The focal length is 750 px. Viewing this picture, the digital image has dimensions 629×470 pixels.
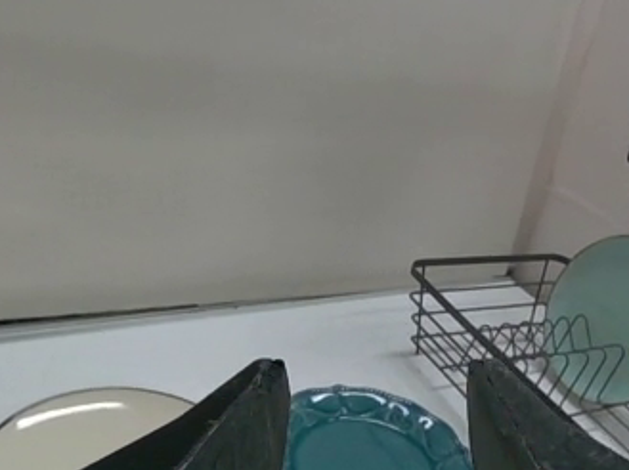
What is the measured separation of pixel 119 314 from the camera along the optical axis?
0.840 meters

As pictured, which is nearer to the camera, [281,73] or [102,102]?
[102,102]

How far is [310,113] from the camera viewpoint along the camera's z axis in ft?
2.799

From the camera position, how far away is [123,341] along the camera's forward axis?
0.787 metres

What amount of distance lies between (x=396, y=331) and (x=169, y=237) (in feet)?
0.957

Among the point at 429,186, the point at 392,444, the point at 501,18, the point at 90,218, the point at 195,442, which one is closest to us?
the point at 195,442

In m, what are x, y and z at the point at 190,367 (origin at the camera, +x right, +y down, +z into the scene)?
(-0.124, 0.135, 0.766)

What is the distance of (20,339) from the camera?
0.760 metres

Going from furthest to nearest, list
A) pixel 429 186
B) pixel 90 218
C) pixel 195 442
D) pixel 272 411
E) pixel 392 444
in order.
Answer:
1. pixel 429 186
2. pixel 90 218
3. pixel 392 444
4. pixel 272 411
5. pixel 195 442

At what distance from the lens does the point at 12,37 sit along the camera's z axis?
26.61 inches

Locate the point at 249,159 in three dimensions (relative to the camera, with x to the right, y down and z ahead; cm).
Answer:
(-6.9, -8.1, 84.2)

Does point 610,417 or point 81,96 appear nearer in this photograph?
point 81,96

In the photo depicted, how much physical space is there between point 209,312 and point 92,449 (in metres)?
0.264

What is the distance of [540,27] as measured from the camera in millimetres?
960

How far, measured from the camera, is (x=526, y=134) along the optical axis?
104.2 cm

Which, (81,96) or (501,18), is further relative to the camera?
(501,18)

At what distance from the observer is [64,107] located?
72.3 centimetres

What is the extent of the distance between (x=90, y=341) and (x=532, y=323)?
0.539 meters

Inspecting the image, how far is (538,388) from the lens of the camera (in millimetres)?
847

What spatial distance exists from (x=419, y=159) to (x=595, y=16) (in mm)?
319

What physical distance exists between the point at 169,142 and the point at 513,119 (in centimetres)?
48.0

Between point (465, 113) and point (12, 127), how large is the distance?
0.534 metres

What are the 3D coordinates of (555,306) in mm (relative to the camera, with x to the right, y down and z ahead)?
(287, 85, 863)
